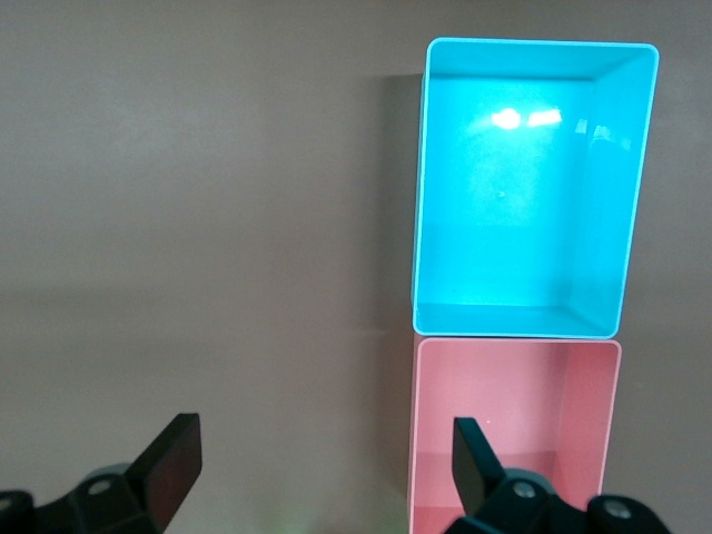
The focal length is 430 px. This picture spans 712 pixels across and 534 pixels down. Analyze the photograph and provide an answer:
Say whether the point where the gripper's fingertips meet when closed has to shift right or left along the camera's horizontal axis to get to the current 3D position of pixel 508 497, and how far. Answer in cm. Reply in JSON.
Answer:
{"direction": "right", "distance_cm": 4.7}

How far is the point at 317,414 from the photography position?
0.623m

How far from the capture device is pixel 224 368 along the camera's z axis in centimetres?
61.1

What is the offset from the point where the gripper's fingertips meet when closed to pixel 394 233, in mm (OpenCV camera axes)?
(58, -107, 411)

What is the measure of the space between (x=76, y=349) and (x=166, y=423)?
16.4cm

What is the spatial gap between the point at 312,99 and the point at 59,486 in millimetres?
680

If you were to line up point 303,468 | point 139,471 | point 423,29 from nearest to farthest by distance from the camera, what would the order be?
point 139,471
point 423,29
point 303,468

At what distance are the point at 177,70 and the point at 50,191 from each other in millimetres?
235

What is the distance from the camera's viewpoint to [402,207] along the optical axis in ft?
1.867

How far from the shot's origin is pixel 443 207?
1.872 ft

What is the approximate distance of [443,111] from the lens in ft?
1.798

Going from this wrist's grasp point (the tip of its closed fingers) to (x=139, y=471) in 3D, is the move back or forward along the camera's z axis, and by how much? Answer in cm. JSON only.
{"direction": "back", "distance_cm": 4.9}

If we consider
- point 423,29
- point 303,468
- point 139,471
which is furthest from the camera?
point 303,468

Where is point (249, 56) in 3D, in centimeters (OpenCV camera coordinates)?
(-13.6, -26.6, 53.4)

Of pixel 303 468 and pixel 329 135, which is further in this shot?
pixel 303 468

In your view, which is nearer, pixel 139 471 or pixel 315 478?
pixel 139 471

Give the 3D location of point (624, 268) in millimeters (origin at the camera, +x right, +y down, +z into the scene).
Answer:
(297, 0, 478)

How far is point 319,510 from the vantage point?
653 mm

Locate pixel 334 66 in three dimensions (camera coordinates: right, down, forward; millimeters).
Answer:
(-31, -254, 537)

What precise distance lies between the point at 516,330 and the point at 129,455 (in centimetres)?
58.1

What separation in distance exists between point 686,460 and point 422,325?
48.0cm

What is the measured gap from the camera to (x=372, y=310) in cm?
59.5

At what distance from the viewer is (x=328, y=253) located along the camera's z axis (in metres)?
0.580

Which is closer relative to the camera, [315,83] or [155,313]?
[315,83]

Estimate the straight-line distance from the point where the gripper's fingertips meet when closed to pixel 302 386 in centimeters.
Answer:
47.0

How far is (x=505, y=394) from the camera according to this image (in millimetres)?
615

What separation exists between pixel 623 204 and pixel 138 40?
2.010ft
